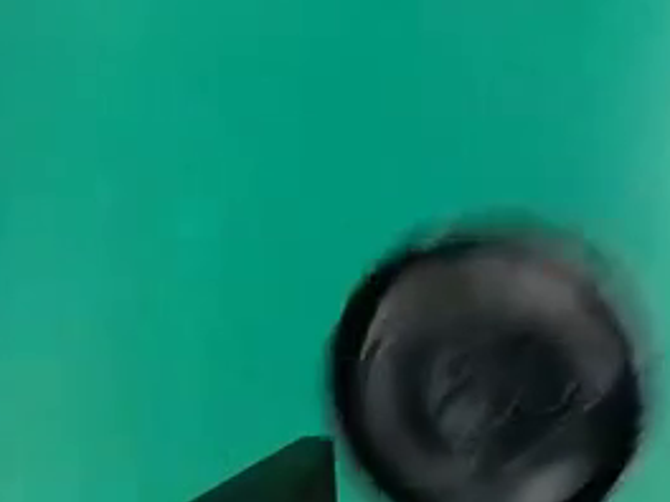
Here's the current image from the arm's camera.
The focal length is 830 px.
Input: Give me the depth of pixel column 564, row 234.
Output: approx. 11.0 inches
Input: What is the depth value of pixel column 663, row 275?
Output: approx. 10.6 inches
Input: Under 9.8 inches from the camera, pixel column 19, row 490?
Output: nope
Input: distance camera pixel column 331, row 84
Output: approx. 12.0 inches
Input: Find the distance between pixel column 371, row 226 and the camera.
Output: approx. 11.8 inches
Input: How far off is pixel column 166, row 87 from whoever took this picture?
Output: approx. 12.7 inches
